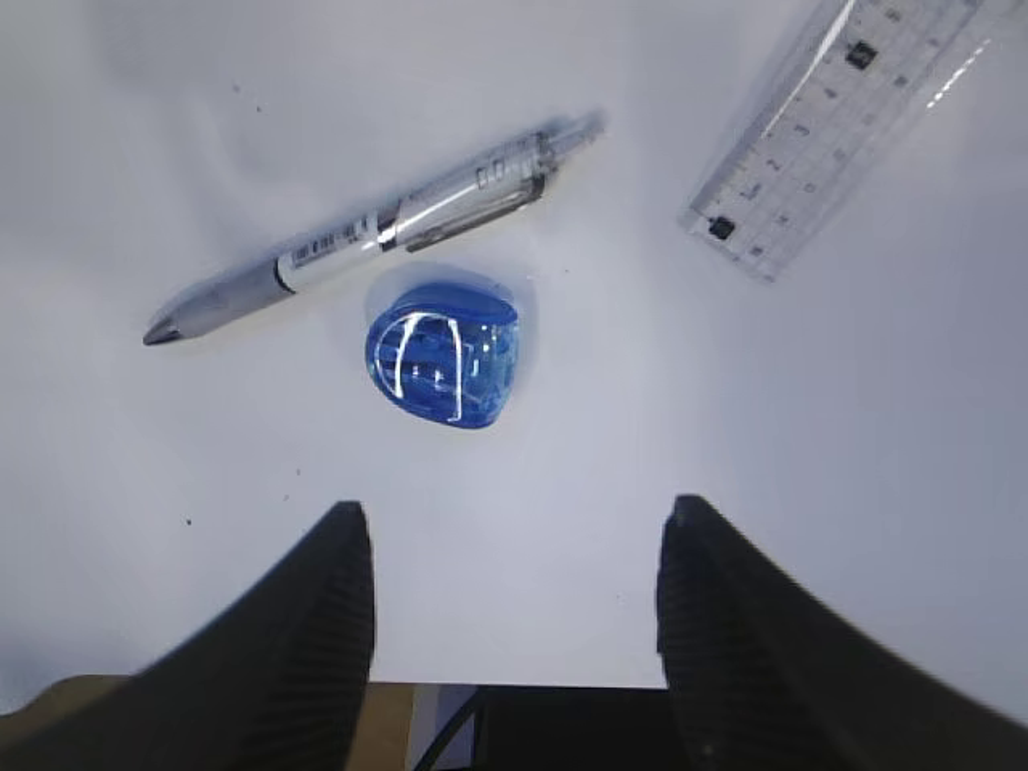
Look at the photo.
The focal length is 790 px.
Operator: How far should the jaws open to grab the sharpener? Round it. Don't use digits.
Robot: Four centimetres
